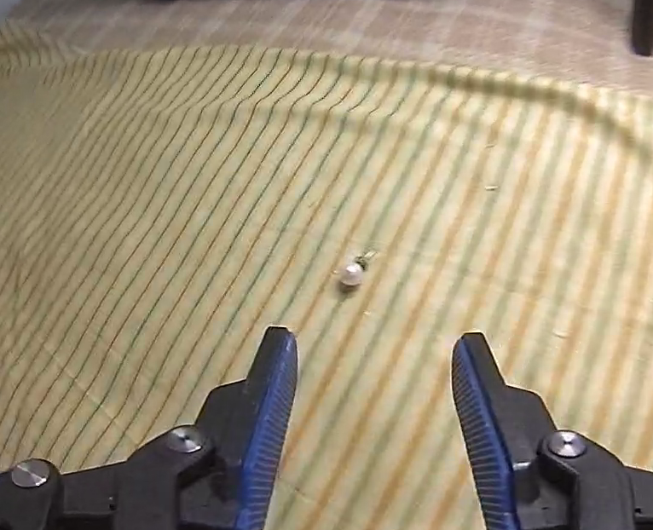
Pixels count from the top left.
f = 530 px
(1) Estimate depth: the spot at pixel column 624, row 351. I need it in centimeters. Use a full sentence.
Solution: The camera sees the spot at pixel column 624, row 351 at a depth of 15.9 cm.
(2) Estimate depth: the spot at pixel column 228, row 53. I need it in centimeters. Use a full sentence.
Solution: The camera sees the spot at pixel column 228, row 53 at a depth of 27.9 cm.
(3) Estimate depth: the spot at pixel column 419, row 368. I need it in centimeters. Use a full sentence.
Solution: The camera sees the spot at pixel column 419, row 368 at a depth of 17.8 cm.
